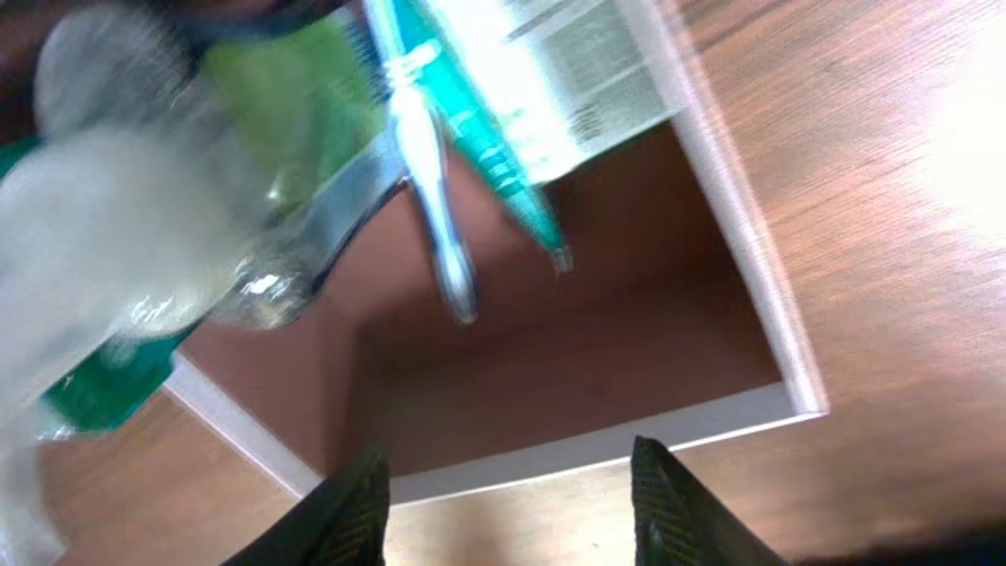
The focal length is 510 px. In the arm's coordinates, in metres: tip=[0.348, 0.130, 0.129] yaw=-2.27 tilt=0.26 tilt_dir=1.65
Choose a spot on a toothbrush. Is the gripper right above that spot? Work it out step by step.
Toothbrush: pixel (414, 123)
Going straight down, the gripper lands at: (565, 178)
Offset right in the picture: about -0.052 m
Offset up in the picture: about 0.026 m
Picture right, in the arm's axes = (cos(yaw), sin(yaw)) = (cos(-2.27), sin(-2.27)) = (-0.644, -0.765)
Picture up, in the arm's axes = (-sin(yaw), cos(yaw)) = (0.765, -0.644)
Move = offset right * picture right + offset up * picture up = -0.052 * (-0.644, -0.765) + 0.026 * (0.765, -0.644) = (0.053, 0.023) m
New position = tip + move = (0.348, 0.130) + (0.053, 0.023) = (0.401, 0.153) m
Distance to move = sqrt(0.053^2 + 0.023^2) = 0.058 m
Lined up (within 0.02 m)? 0.058 >= 0.02, so no
